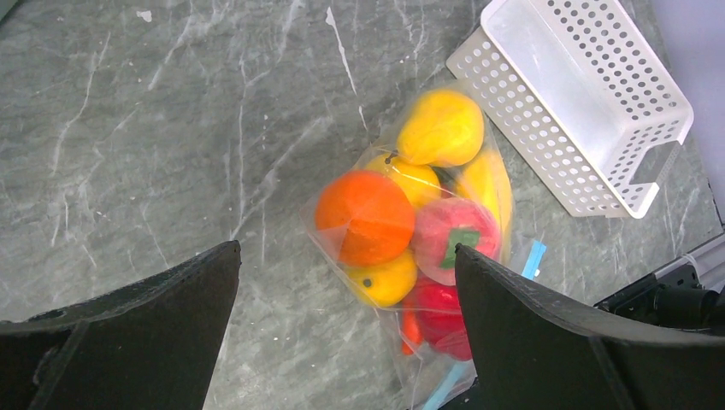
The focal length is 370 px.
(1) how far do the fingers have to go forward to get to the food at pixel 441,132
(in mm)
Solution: about 163 millimeters
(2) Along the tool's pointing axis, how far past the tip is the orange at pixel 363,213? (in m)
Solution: about 0.076 meters
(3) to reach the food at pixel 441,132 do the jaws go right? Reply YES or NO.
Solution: YES
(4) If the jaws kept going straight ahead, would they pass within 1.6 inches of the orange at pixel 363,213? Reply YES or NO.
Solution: NO
